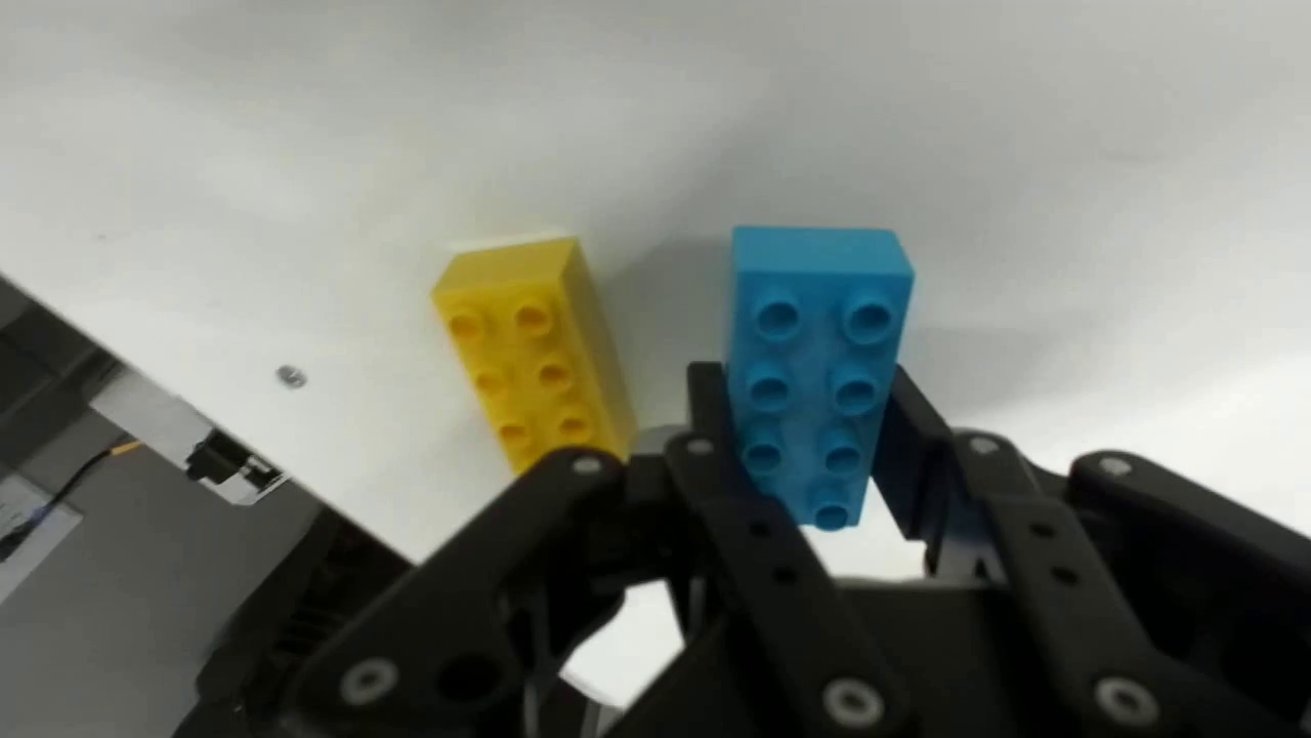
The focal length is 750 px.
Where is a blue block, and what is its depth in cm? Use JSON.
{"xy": [819, 308], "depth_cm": 13.8}
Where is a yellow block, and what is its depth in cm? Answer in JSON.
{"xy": [534, 349], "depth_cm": 16.6}
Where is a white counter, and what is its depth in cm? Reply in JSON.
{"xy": [256, 174], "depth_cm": 17.7}
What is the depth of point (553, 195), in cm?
17.2
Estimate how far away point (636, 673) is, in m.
0.265
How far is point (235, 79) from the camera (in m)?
0.164
